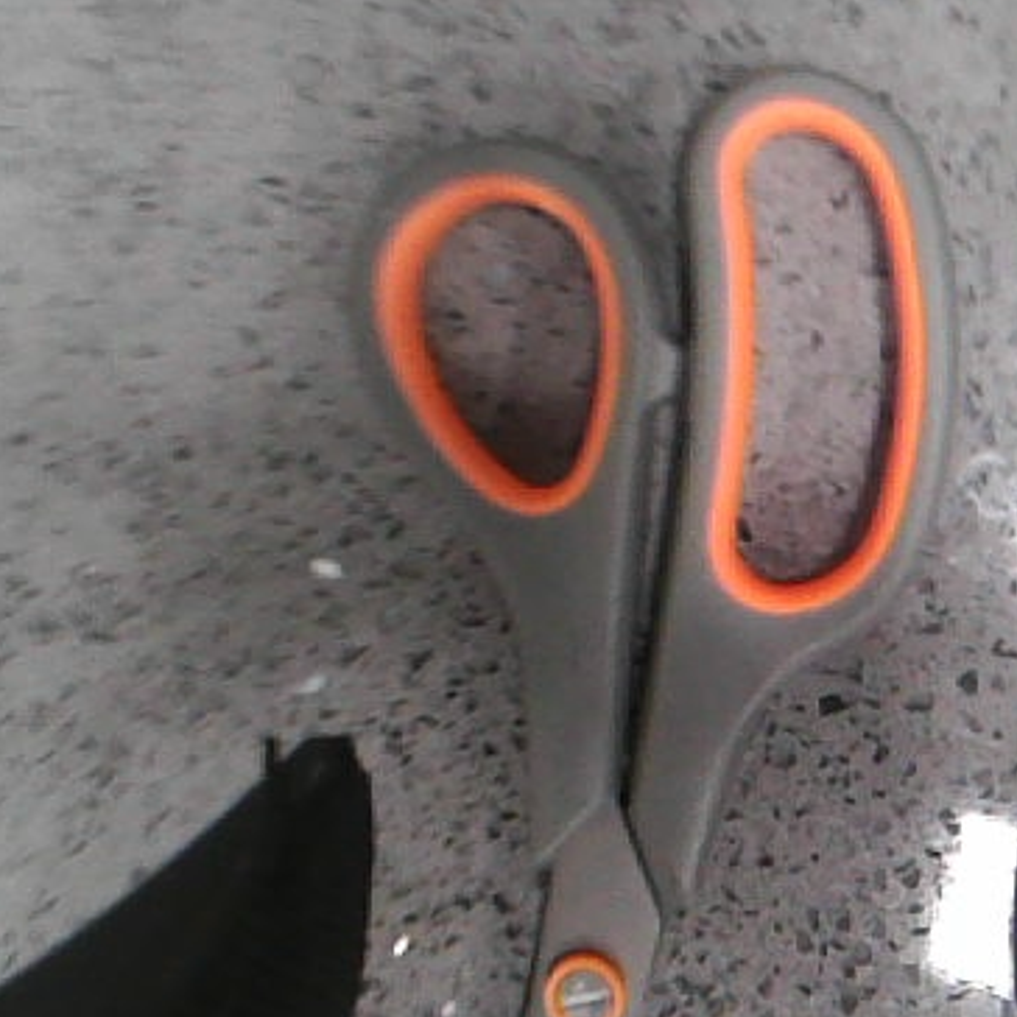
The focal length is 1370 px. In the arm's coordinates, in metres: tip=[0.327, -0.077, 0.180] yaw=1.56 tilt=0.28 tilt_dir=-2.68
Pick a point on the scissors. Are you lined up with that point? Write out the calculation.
Scissors: at (565, 543)
Spot straight below the gripper: (746, 667)
Error right in the picture ≈ -0.024 m
Error up in the picture ≈ 0.015 m
Picture right, in the arm's axes = (cos(yaw), sin(yaw)) = (cos(1.56), sin(1.56)) = (0.011, 1.000)
Picture up, in the arm's axes = (-sin(yaw), cos(yaw)) = (-1.000, 0.011)
Move = error right × picture right + error up × picture up = -0.024 × (0.011, 1.000) + 0.015 × (-1.000, 0.011) = (-0.015, -0.024) m
Goal = tip + move = (0.327, -0.077) + (-0.015, -0.024) = (0.312, -0.101) m
Distance to move = √((-0.015)² + (-0.024)²) = 0.028 m
Lined up (within 0.02 m)? 0.028 ≥ 0.02, so no
